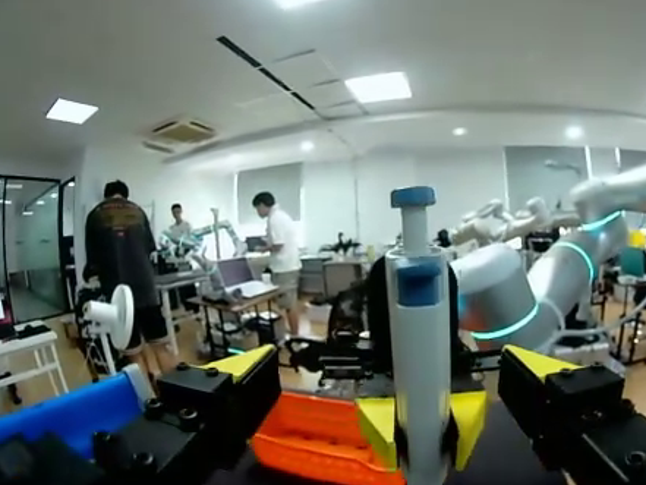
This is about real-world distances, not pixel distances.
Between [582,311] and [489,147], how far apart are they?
363.5 centimetres

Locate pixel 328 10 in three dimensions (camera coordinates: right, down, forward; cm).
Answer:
(-4.6, -155.0, 168.1)

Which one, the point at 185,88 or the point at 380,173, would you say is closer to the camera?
the point at 185,88

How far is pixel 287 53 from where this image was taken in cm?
224.9

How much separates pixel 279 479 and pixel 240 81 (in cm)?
306.6

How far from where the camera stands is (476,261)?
0.34 meters

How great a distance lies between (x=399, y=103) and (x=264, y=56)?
1.79 metres

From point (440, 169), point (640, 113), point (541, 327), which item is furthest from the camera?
point (440, 169)

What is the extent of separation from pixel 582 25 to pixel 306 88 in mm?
2639

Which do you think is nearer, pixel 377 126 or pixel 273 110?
pixel 273 110

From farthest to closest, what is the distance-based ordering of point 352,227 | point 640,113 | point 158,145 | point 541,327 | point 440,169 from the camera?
point 352,227 > point 440,169 > point 158,145 > point 640,113 > point 541,327

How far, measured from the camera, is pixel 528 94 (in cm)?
262.4

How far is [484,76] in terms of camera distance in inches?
96.35

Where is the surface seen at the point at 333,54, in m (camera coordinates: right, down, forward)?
(0.018, -1.572, 2.288)

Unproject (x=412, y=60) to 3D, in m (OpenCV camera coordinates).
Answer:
(0.719, -1.612, 2.327)

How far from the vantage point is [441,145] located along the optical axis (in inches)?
186.97

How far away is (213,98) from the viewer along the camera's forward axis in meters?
3.00

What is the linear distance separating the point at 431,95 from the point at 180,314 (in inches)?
176.16

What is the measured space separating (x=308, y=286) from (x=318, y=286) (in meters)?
0.20

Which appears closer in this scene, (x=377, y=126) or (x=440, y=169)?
(x=377, y=126)

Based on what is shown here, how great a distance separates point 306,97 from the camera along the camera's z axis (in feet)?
10.43

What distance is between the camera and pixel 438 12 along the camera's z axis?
62.65 inches

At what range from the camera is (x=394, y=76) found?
2591 mm
